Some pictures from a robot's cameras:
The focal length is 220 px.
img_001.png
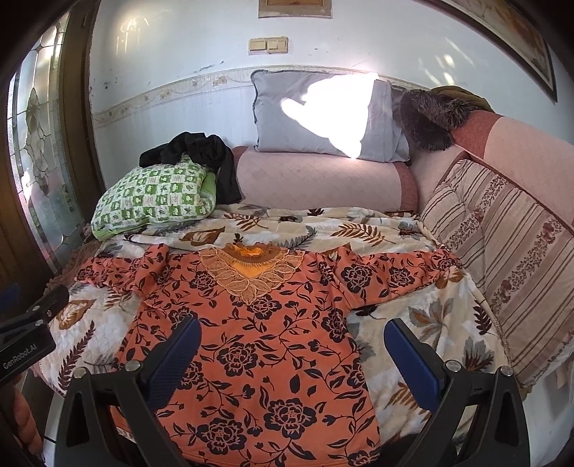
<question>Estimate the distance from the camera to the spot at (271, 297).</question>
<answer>Looks like 0.433 m.</answer>
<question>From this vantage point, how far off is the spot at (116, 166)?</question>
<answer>It's 0.931 m away.</answer>
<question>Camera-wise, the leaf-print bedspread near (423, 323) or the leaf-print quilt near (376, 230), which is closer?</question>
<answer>The leaf-print bedspread is closest.</answer>
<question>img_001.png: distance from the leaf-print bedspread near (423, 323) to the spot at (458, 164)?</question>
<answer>I'd say 0.675 m.</answer>
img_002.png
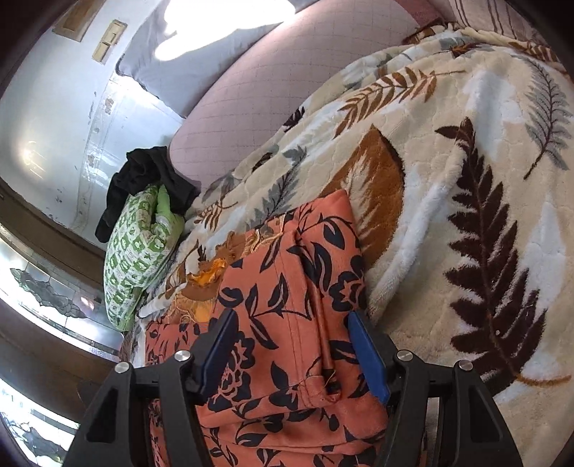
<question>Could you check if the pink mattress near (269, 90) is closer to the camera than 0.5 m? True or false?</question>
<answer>True</answer>
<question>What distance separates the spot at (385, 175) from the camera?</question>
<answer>Close to 0.180 m.</answer>
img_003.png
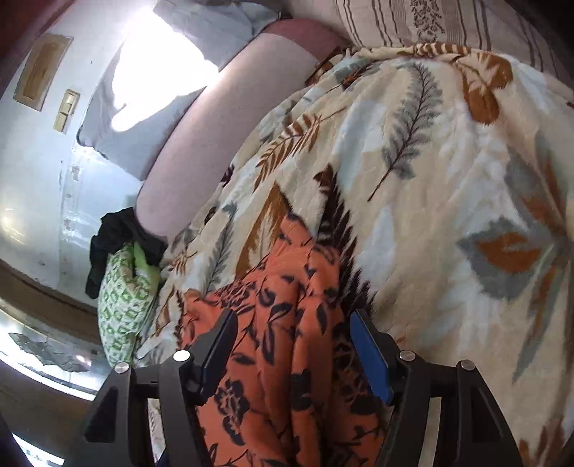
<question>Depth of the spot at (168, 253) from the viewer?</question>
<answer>Its depth is about 0.567 m.</answer>
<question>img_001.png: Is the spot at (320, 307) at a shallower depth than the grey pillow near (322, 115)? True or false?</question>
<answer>True</answer>
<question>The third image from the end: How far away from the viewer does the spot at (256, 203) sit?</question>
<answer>Its depth is about 0.795 m.</answer>
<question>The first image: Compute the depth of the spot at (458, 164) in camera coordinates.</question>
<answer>Depth: 0.646 m.</answer>
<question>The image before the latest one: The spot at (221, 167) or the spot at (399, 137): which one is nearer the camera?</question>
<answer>The spot at (399, 137) is closest.</answer>
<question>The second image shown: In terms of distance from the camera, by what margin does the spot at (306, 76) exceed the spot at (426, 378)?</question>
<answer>About 0.243 m.</answer>
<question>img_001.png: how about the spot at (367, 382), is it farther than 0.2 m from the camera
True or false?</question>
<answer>True</answer>
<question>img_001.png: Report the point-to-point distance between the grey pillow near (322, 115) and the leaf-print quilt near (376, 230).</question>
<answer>I get 0.502 m.</answer>
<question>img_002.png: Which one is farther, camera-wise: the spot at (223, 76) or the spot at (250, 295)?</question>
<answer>I'd go with the spot at (223, 76).</answer>
